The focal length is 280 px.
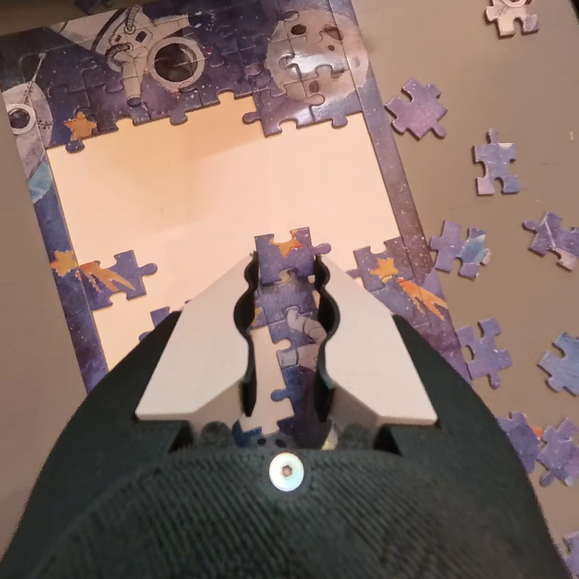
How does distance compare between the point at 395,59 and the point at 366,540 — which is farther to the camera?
the point at 395,59

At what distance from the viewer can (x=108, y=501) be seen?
47mm

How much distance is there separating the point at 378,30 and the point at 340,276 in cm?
17.2

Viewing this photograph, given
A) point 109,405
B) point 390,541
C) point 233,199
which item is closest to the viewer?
point 390,541

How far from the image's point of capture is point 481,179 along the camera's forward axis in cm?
17.2

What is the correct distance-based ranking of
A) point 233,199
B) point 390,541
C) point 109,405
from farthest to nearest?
point 233,199
point 109,405
point 390,541

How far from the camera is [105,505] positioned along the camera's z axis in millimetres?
47

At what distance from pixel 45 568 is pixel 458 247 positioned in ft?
0.664

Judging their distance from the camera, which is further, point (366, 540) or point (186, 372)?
point (186, 372)

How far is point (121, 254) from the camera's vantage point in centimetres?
15.9

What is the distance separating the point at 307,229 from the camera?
0.545 ft

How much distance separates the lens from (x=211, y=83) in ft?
0.535

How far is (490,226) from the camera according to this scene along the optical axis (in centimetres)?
17.4

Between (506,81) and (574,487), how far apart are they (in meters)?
0.257

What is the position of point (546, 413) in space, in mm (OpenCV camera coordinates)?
(158, 76, 174)

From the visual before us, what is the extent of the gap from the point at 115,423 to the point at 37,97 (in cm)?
20.2

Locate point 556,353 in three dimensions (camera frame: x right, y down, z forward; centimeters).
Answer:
(16.7, 4.0, 17.6)

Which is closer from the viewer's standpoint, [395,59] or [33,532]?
[33,532]

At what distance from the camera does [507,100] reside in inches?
6.88

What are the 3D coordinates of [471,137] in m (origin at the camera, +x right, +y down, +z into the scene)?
(0.115, -0.098, 0.173)

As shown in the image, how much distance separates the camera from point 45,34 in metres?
0.157

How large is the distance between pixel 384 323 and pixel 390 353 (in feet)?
0.041

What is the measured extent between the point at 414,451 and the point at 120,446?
0.060 m
